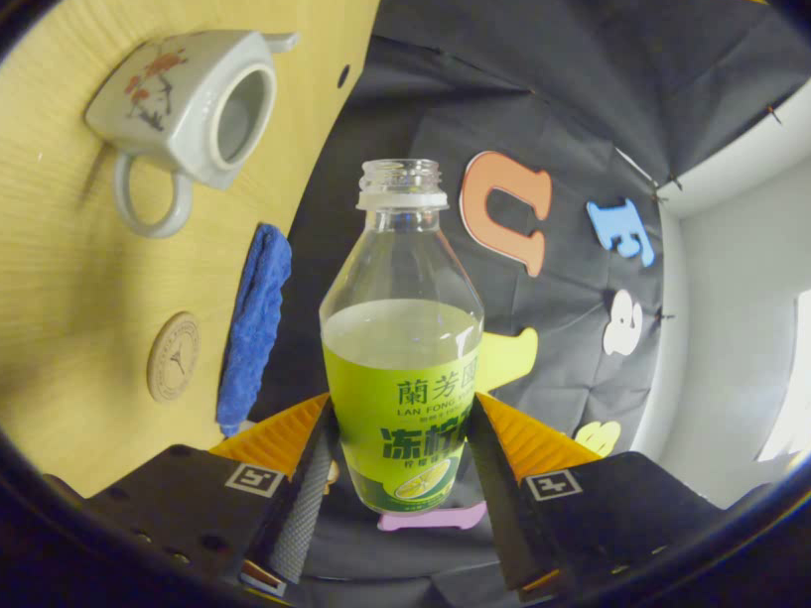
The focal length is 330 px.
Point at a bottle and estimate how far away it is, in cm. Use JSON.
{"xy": [401, 308], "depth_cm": 10.2}
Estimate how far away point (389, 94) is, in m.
0.628
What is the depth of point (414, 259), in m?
0.108
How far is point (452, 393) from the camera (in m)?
0.105
